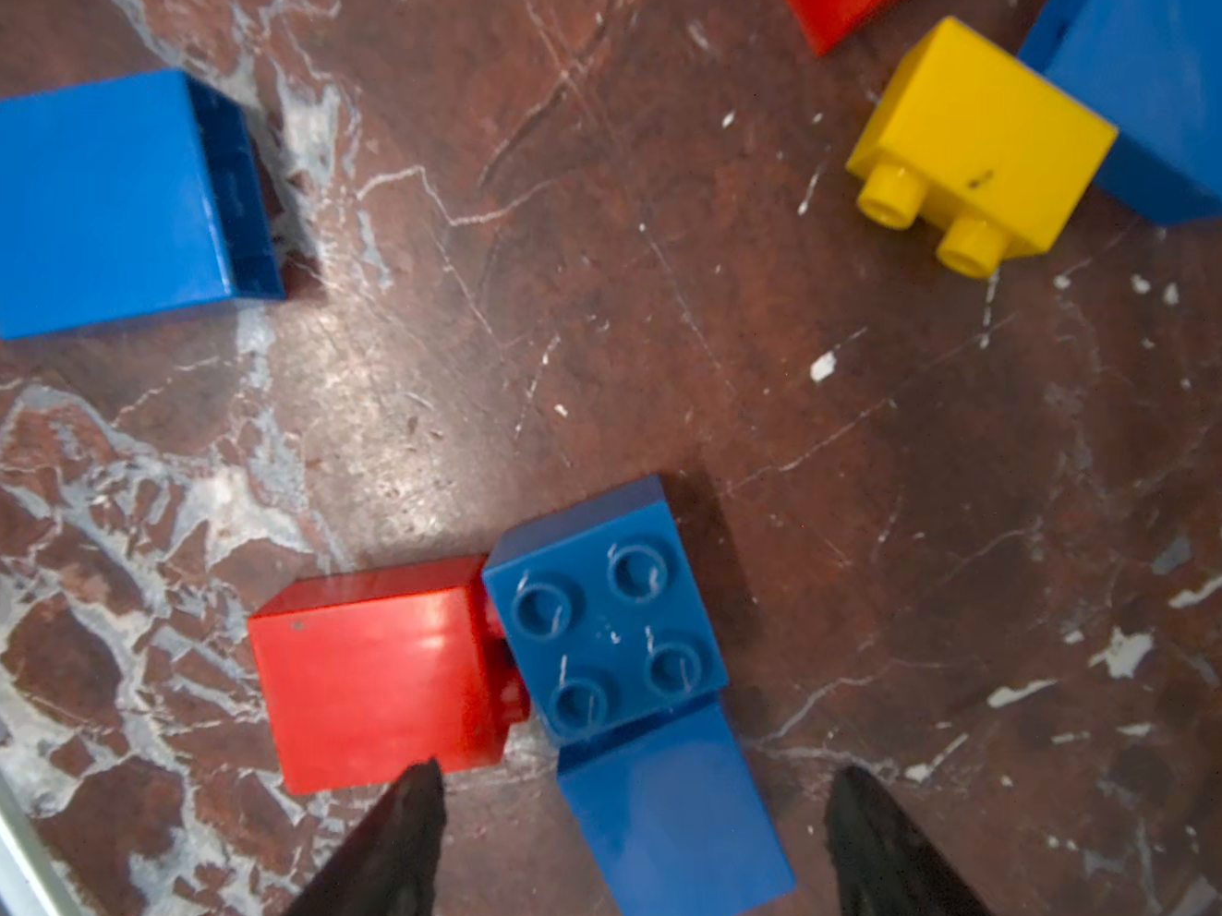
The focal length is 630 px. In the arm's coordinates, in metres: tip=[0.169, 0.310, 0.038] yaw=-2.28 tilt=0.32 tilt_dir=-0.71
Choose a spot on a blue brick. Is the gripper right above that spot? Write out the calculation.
Blue brick: pixel (590, 584)
Where the gripper would land: (618, 730)
Offset right in the picture ≈ -0.005 m
Offset up in the picture ≈ 0.026 m
Picture right, in the arm's axes = (cos(yaw), sin(yaw)) = (cos(-2.28), sin(-2.28)) = (-0.651, -0.759)
Picture up, in the arm's axes = (-sin(yaw), cos(yaw)) = (0.759, -0.651)
Move = offset right · picture right + offset up · picture up = -0.005 · (-0.651, -0.759) + 0.026 · (0.759, -0.651) = (0.023, -0.013) m
New position = tip + move = (0.169, 0.310) + (0.023, -0.013) = (0.192, 0.297) m
Distance to move = √(0.023² + (-0.013)²) = 0.026 m
Lined up (within 0.02 m)? 0.026 ≥ 0.02, so no
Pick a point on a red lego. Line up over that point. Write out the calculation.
Red lego: pixel (387, 669)
Where the gripper would land: (618, 730)
Offset right in the picture ≈ -0.040 m
Offset up in the picture ≈ 0.011 m
Picture right, in the arm's axes = (cos(yaw), sin(yaw)) = (cos(-2.28), sin(-2.28)) = (-0.651, -0.759)
Picture up, in the arm's axes = (-sin(yaw), cos(yaw)) = (0.759, -0.651)
Move = offset right · picture right + offset up · picture up = -0.040 · (-0.651, -0.759) + 0.011 · (0.759, -0.651) = (0.034, 0.023) m
New position = tip + move = (0.169, 0.310) + (0.034, 0.023) = (0.203, 0.333) m
Distance to move = √(0.034² + 0.023²) = 0.041 m
Lined up to begin with (within 0.02 m)? 0.041 ≥ 0.02, so no
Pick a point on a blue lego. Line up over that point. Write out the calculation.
Blue lego: pixel (98, 181)
Where the gripper would land: (618, 730)
Offset right in the picture ≈ -0.078 m
Offset up in the picture ≈ 0.085 m
Picture right, in the arm's axes = (cos(yaw), sin(yaw)) = (cos(-2.28), sin(-2.28)) = (-0.651, -0.759)
Picture up, in the arm's axes = (-sin(yaw), cos(yaw)) = (0.759, -0.651)
Move = offset right · picture right + offset up · picture up = -0.078 · (-0.651, -0.759) + 0.085 · (0.759, -0.651) = (0.115, 0.004) m
New position = tip + move = (0.169, 0.310) + (0.115, 0.004) = (0.284, 0.314) m
Distance to move = √(0.115² + 0.004²) = 0.115 m
Lined up to begin with (within 0.02 m)? 0.115 ≥ 0.02, so no
